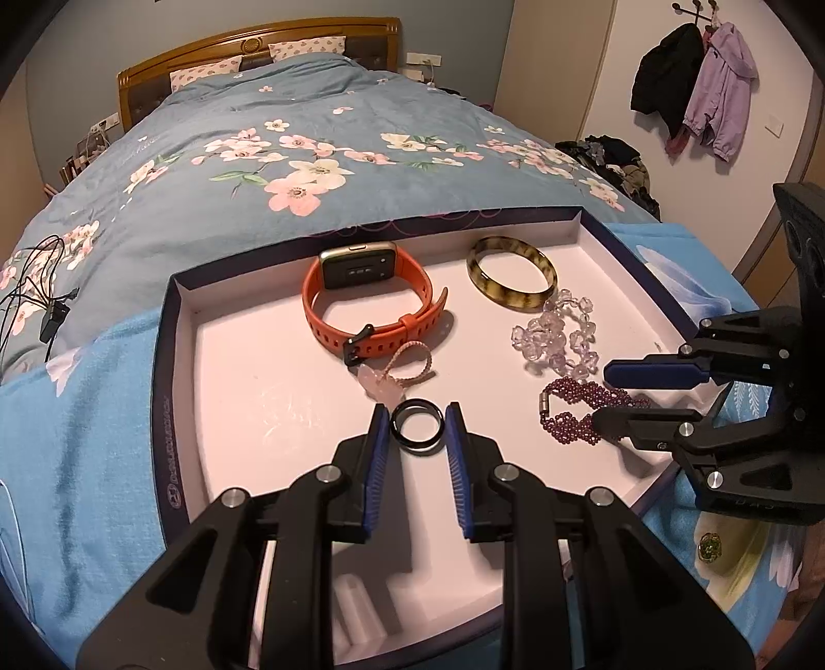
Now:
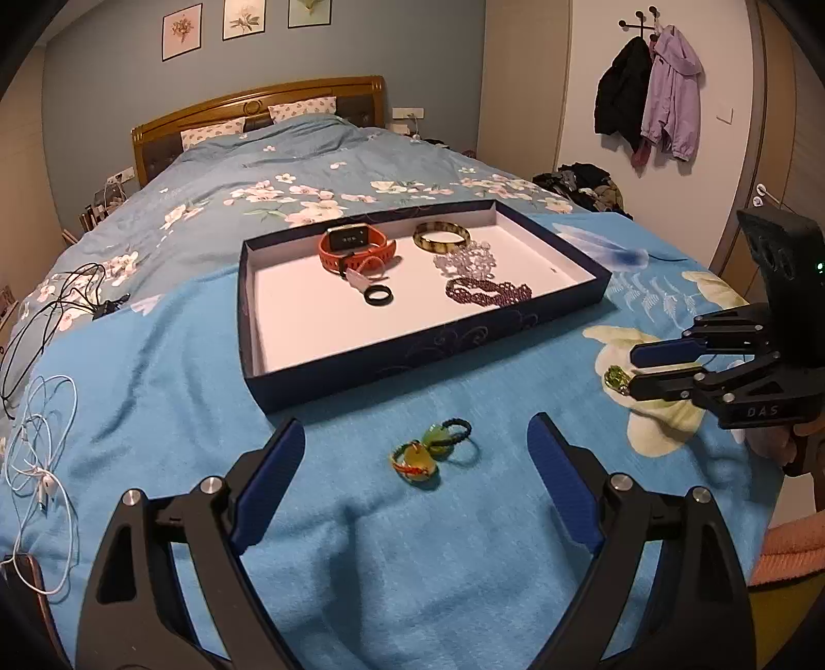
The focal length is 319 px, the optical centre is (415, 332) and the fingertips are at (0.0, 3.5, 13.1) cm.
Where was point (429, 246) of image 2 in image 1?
[500, 294]
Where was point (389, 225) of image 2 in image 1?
[427, 240]
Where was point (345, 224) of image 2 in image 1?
[355, 244]
